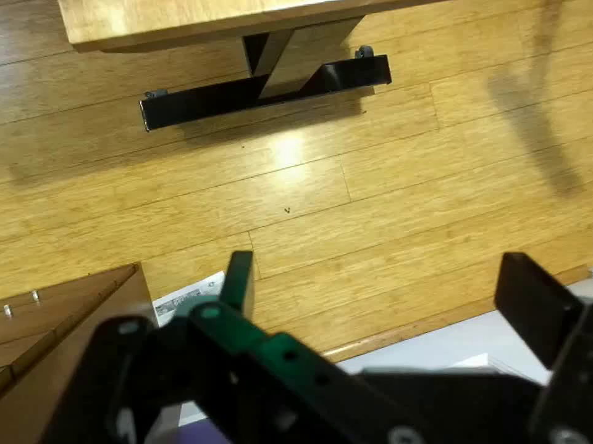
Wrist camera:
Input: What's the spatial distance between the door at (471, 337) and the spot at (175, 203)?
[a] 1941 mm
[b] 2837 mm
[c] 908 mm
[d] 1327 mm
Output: [c]
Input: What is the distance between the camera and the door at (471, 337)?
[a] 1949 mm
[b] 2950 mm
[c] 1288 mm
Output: [c]
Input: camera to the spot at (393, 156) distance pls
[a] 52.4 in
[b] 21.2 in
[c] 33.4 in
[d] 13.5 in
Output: [a]
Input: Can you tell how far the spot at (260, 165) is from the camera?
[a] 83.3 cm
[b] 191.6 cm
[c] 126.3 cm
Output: [c]
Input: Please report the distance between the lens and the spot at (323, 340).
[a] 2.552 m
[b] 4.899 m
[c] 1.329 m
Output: [c]
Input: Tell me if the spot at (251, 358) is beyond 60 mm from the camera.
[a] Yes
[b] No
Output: [a]
